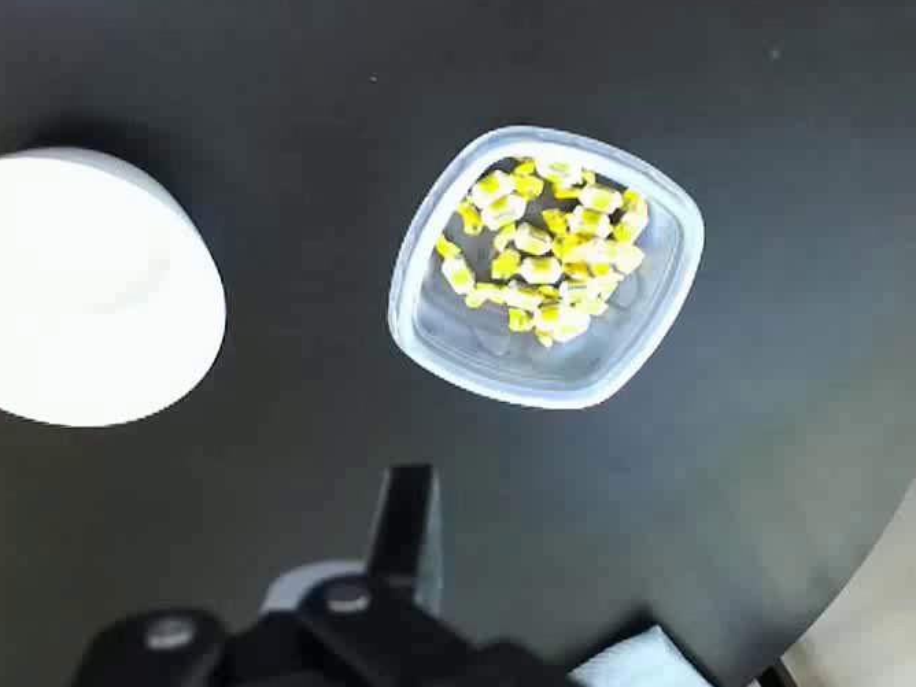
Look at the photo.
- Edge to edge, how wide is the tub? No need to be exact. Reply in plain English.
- To fit around the tub, the fingers should spread 173mm.
